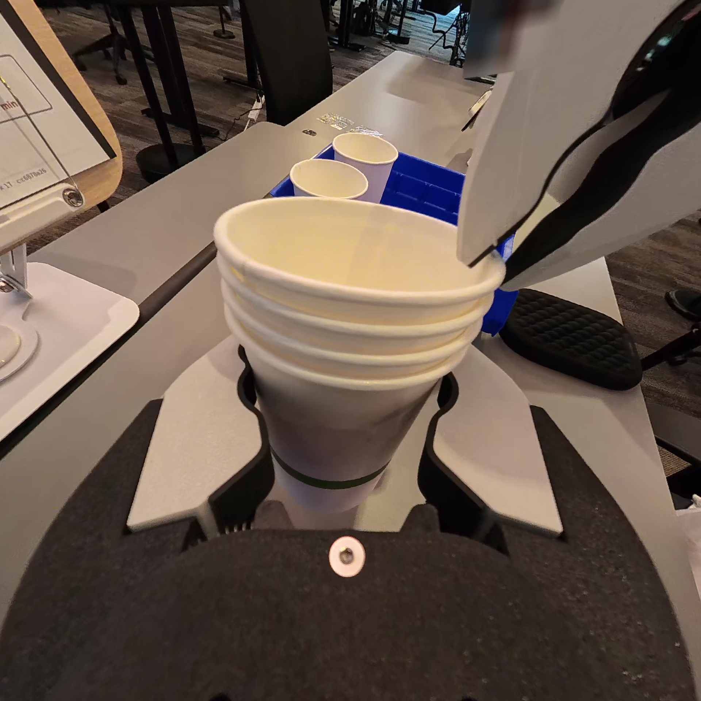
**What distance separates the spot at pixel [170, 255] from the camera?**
38.5 cm

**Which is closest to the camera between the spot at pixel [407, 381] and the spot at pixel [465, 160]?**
the spot at pixel [407, 381]

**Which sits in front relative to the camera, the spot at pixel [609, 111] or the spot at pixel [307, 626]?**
the spot at pixel [307, 626]

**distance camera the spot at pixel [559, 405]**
34.3 cm

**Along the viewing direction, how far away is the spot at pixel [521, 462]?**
7.1 cm

